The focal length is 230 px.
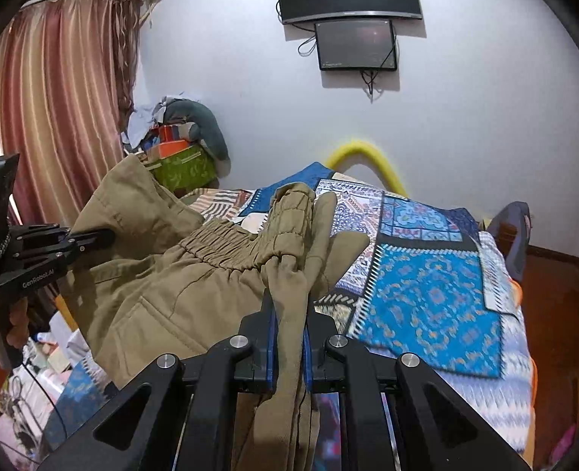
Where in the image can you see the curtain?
[53, 102]

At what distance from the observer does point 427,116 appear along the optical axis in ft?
3.092

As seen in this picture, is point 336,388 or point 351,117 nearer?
point 336,388

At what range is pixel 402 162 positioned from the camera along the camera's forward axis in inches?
45.12

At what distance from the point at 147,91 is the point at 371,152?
1874 mm

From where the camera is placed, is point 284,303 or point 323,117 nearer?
point 284,303

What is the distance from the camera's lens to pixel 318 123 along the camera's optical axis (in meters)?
1.214

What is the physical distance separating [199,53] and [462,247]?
178.6 cm

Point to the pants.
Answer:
(170,291)

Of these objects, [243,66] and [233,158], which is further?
[233,158]

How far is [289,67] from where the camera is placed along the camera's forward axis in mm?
1071

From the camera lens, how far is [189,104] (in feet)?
4.118

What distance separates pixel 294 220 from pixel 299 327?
0.216 ft

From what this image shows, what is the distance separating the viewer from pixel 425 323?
0.286 meters

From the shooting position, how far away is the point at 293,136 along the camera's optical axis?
131.2 centimetres

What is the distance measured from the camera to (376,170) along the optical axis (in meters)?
1.229

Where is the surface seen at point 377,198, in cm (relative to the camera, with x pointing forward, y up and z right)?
(54.2, 9.0, 21.7)

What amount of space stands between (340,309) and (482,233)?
602mm

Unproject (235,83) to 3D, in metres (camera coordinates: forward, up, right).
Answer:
(1.231, 0.964, -0.336)

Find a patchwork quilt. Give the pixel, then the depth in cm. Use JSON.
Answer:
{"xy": [430, 287], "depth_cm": 33.7}
